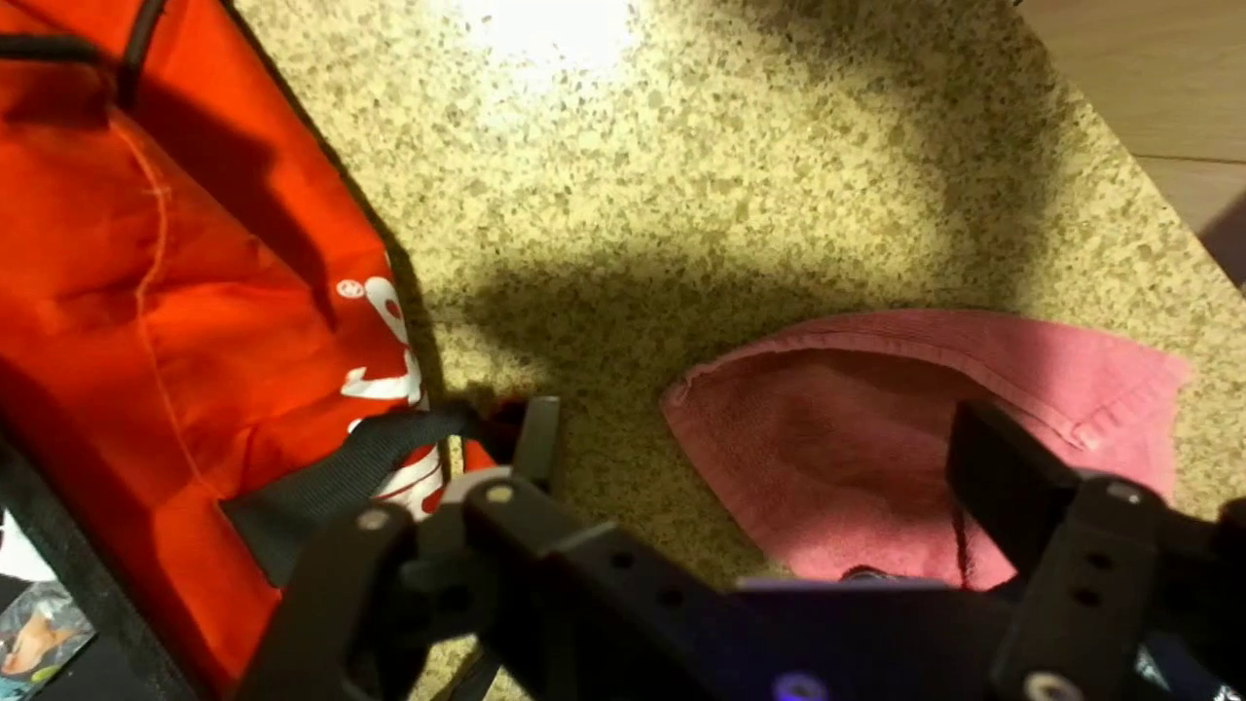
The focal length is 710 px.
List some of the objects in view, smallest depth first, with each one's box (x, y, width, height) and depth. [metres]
red fabric bag: [0, 0, 422, 693], 0.200 m
pink cloth: [663, 310, 526, 279], 0.358 m

